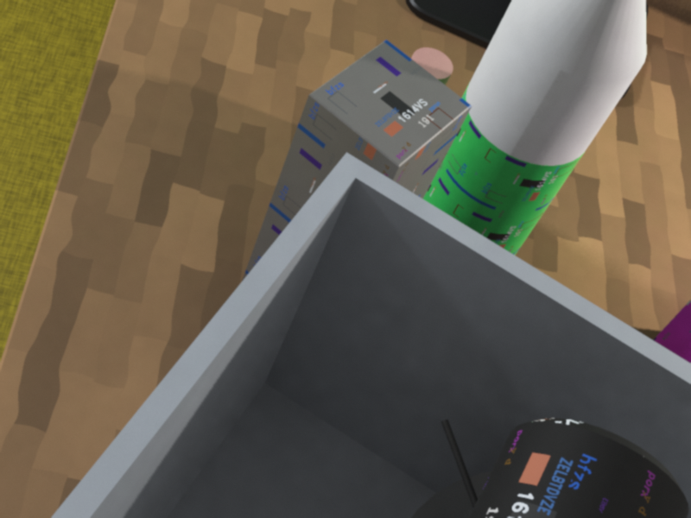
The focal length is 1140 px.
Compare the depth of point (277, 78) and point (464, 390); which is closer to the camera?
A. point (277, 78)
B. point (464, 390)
B
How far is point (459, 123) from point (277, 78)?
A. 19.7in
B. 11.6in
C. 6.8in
B
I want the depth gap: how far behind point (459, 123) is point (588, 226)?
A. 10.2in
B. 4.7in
A
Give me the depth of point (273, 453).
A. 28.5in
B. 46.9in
A
